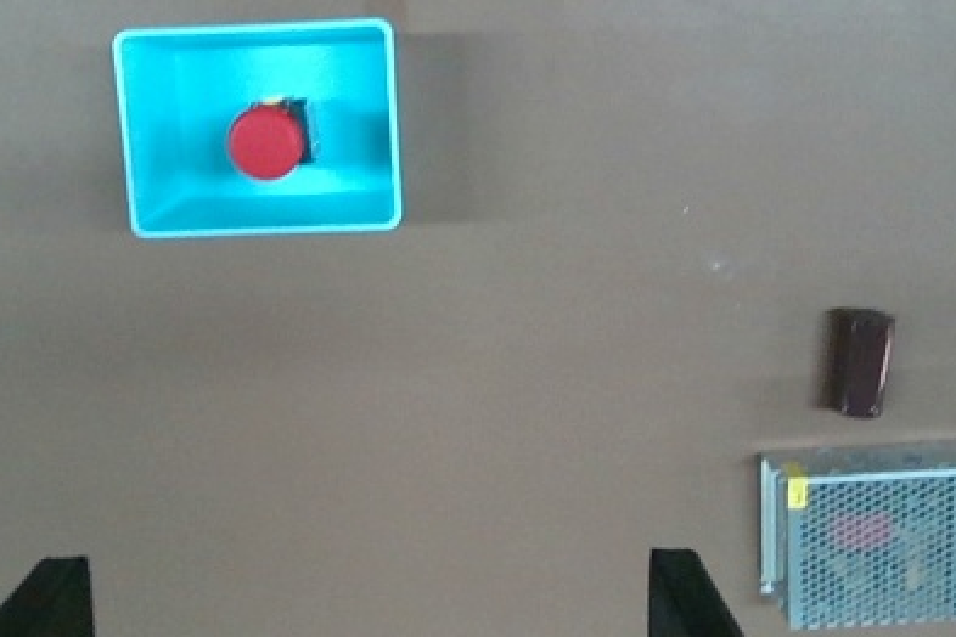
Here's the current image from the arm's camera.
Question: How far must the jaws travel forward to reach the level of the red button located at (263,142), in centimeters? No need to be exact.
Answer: 32

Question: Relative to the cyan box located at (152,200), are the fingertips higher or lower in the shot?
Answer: lower

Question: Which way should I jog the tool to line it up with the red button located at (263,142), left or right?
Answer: left

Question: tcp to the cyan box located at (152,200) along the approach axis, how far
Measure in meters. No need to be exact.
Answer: 0.35

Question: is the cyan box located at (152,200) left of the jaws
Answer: yep

